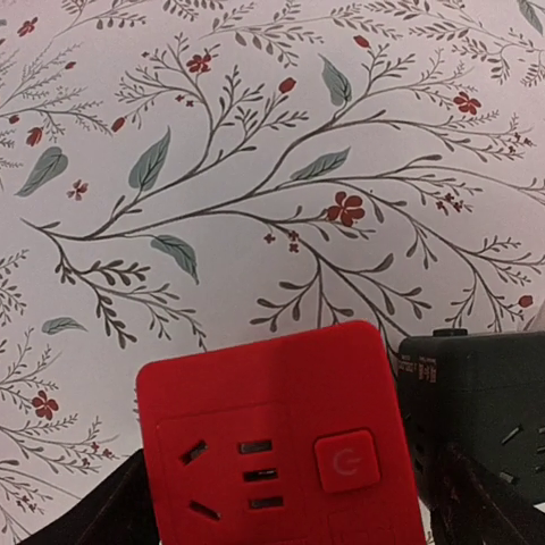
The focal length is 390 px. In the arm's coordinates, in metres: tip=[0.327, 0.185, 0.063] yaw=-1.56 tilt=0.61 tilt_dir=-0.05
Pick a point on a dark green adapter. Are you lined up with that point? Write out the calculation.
Dark green adapter: at (502, 396)
Spot straight below the gripper: (295, 470)
Gap right in the picture: about 0.059 m
Gap up in the picture: about 0.015 m
Picture right, in the arm's axes = (cos(yaw), sin(yaw)) = (cos(-1.56), sin(-1.56)) = (0.011, -1.000)
Picture up, in the arm's axes = (-sin(yaw), cos(yaw)) = (1.000, 0.011)
Move = gap right * picture right + gap up * picture up = 0.059 * (0.011, -1.000) + 0.015 * (1.000, 0.011) = (0.016, -0.059) m
New position = tip + move = (0.327, 0.185) + (0.016, -0.059) = (0.343, 0.126) m
Length of the move = sqrt(0.016^2 + (-0.059)^2) = 0.061 m
Lined up (within 0.02 m)? 0.061 >= 0.02, so no
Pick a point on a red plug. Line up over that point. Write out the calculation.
Red plug: at (275, 439)
Spot straight below the gripper: (295, 470)
Gap right in the picture: about -0.005 m
Gap up in the picture: about 0.014 m
Picture right, in the arm's axes = (cos(yaw), sin(yaw)) = (cos(-1.56), sin(-1.56)) = (0.011, -1.000)
Picture up, in the arm's axes = (-sin(yaw), cos(yaw)) = (1.000, 0.011)
Move = gap right * picture right + gap up * picture up = -0.005 * (0.011, -1.000) + 0.014 * (1.000, 0.011) = (0.014, 0.005) m
New position = tip + move = (0.327, 0.185) + (0.014, 0.005) = (0.341, 0.190) m
Length of the move = sqrt(0.014^2 + 0.005^2) = 0.015 m
Lined up before the move (within 0.02 m)? 0.015 < 0.02, so yes
